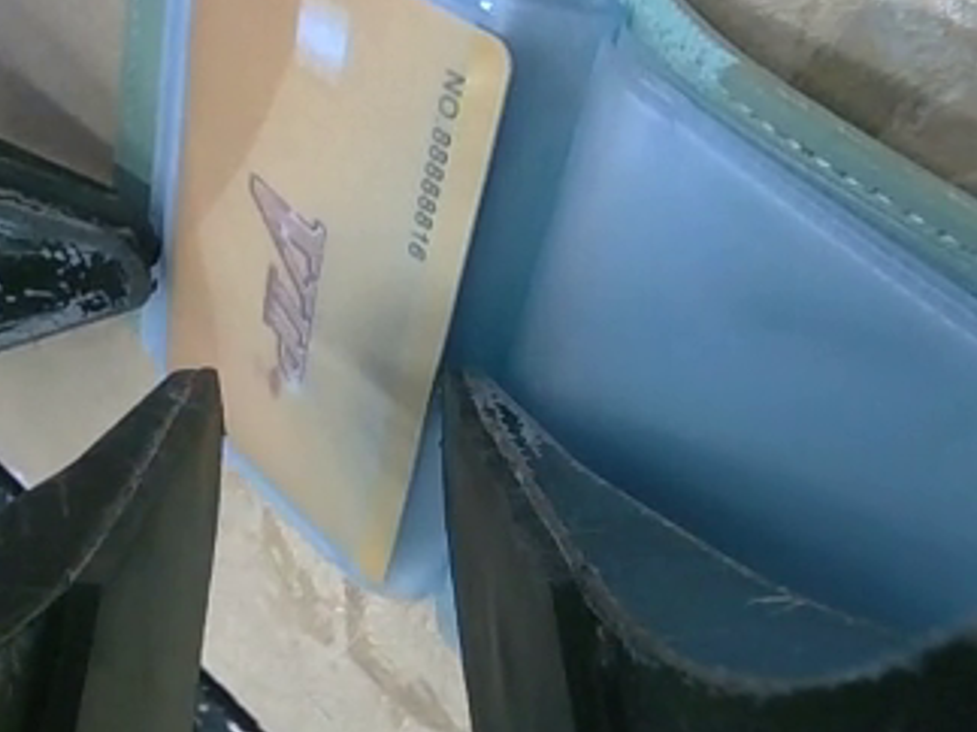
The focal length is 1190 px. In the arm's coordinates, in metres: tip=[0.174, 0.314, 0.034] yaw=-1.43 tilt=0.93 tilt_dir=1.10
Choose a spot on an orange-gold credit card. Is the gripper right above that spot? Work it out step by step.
Orange-gold credit card: pixel (343, 101)
Spot straight below the gripper: (371, 376)
Error right in the image ≈ -0.004 m
Error up in the image ≈ 0.037 m
Image right, in the arm's axes = (cos(yaw), sin(yaw)) = (cos(-1.43), sin(-1.43)) = (0.140, -0.990)
Image up, in the arm's axes = (-sin(yaw), cos(yaw)) = (0.990, 0.140)
Move = error right × image right + error up × image up = -0.004 × (0.140, -0.990) + 0.037 × (0.990, 0.140) = (0.036, 0.009) m
Goal = tip + move = (0.174, 0.314) + (0.036, 0.009) = (0.210, 0.323) m
Length of the move = √(0.036² + 0.009²) = 0.037 m
Lined up (within 0.02 m)? 0.037 ≥ 0.02, so no
